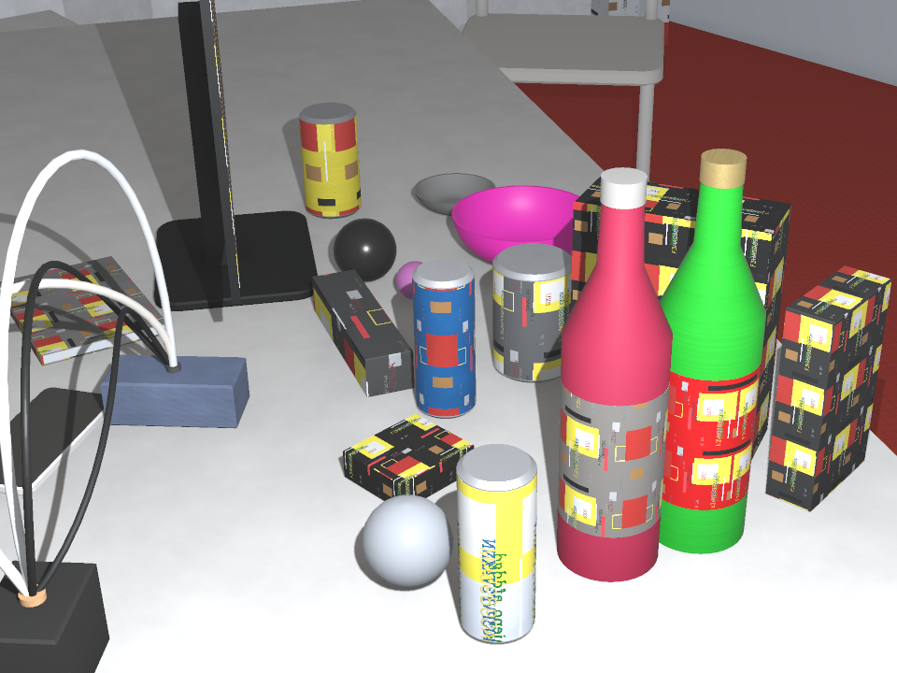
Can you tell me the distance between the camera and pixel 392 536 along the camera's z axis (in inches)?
37.39

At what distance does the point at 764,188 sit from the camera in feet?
10.966

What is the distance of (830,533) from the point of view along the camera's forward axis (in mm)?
1034

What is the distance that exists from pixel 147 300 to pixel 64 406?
0.665ft

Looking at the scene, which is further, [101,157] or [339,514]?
[339,514]

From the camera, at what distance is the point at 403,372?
1.226 metres

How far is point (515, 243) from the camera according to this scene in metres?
1.393

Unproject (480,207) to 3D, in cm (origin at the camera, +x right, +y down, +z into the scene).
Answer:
(3.6, -14.4, 151.3)

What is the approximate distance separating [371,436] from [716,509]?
0.290m

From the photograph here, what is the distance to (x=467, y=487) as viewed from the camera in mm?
875

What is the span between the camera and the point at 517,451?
89.9 centimetres

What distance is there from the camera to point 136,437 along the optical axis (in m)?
1.173

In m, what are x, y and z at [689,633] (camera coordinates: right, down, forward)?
(0.166, 0.205, 0.937)

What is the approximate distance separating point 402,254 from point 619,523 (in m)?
0.600

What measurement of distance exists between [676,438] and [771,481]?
0.139 meters

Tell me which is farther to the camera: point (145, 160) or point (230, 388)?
point (145, 160)

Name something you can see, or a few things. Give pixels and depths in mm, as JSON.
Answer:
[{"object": "box", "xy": [405, 459], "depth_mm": 1087}]

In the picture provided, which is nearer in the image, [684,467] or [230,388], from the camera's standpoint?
[684,467]
